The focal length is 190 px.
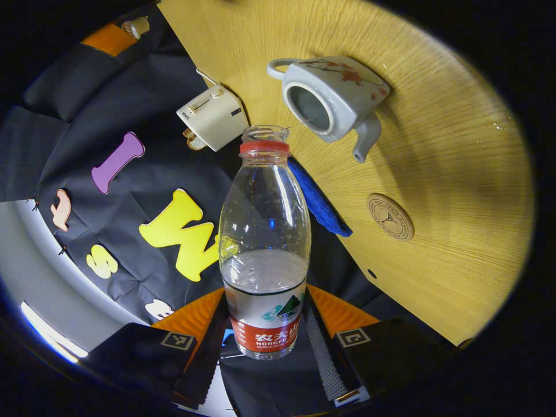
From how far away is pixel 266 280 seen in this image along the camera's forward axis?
9.3cm

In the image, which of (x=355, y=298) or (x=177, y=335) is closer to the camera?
(x=177, y=335)

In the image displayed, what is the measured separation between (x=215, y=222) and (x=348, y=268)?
0.536 meters

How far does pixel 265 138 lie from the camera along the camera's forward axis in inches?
4.03

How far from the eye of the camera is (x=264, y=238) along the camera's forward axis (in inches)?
3.74

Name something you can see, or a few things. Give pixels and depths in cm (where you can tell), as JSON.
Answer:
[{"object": "bench", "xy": [447, 174]}, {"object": "bottle", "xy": [264, 243], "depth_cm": 9.5}, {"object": "coaster", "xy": [391, 208]}, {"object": "teapot", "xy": [329, 95]}]

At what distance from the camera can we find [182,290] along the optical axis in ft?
2.075

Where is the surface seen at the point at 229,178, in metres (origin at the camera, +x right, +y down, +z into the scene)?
(-0.157, -0.114, 0.584)

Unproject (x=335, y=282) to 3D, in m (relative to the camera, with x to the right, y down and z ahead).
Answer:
(0.231, 0.326, 0.650)

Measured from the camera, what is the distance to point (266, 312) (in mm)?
94

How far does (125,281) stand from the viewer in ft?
2.042

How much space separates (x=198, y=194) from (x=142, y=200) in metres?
0.247

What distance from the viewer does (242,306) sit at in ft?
0.317

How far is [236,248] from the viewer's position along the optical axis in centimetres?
9.6

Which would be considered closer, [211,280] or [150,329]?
[150,329]

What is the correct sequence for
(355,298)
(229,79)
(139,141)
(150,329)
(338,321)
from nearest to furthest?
(150,329)
(338,321)
(229,79)
(139,141)
(355,298)

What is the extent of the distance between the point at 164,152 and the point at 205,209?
0.294 metres

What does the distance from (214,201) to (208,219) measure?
74 mm
